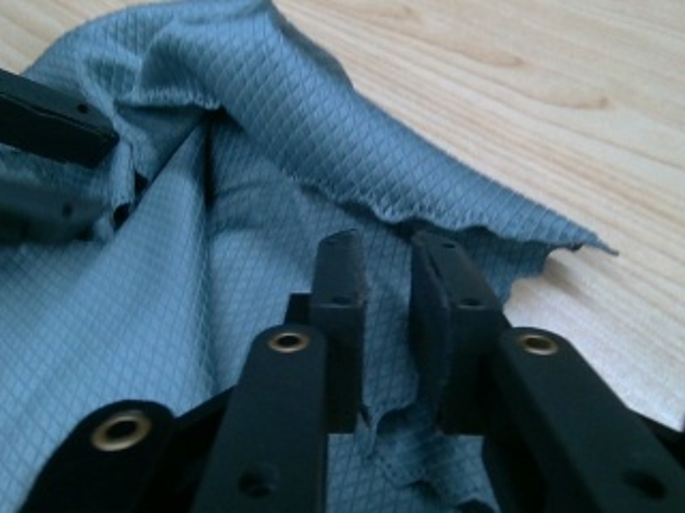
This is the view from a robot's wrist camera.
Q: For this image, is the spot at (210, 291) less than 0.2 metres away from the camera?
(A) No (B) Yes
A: B
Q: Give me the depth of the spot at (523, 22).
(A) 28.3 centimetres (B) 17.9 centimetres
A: B
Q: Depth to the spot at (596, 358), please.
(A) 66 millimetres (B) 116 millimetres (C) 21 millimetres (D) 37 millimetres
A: B
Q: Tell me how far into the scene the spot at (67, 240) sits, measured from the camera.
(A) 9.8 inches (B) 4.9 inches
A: B
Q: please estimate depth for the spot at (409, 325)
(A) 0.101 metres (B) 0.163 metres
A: A
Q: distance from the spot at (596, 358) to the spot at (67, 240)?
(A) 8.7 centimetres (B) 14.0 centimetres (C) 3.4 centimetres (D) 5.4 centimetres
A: B
